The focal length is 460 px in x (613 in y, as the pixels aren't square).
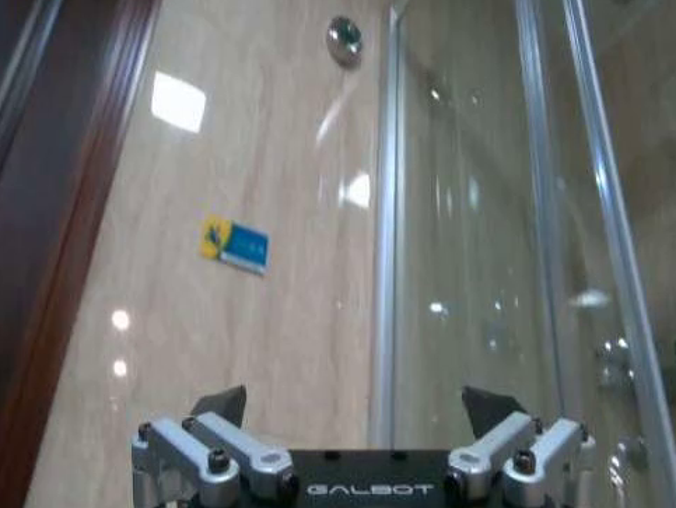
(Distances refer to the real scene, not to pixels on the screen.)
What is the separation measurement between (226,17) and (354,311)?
526 millimetres

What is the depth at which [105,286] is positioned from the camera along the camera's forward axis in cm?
69.1

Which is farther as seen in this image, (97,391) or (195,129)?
(195,129)

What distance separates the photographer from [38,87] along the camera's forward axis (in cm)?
82.2

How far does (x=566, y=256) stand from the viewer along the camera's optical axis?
54.1 centimetres

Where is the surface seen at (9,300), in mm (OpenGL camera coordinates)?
(-520, -55, -705)

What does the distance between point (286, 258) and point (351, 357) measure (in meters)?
0.182

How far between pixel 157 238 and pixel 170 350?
0.143 meters

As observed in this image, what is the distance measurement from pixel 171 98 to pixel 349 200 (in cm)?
37.0

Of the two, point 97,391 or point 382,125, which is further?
point 382,125

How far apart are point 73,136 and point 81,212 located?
0.666 feet

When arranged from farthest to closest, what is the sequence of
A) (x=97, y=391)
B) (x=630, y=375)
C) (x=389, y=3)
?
(x=389, y=3)
(x=97, y=391)
(x=630, y=375)

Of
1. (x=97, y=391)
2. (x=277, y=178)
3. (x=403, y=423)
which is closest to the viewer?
(x=97, y=391)

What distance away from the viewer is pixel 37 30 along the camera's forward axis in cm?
85.3

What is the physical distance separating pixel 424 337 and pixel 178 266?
0.422 metres

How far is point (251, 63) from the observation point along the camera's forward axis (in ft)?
3.045

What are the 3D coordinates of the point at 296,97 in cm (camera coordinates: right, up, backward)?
(-8.9, 24.8, -95.6)

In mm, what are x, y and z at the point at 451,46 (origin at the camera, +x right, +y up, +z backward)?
(230, 316, -922)

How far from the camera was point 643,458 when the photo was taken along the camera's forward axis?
0.426 meters

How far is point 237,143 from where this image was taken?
858 mm

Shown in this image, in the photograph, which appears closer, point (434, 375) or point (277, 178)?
point (434, 375)

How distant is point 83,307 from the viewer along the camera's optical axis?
66.8cm

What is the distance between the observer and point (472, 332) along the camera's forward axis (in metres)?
0.667
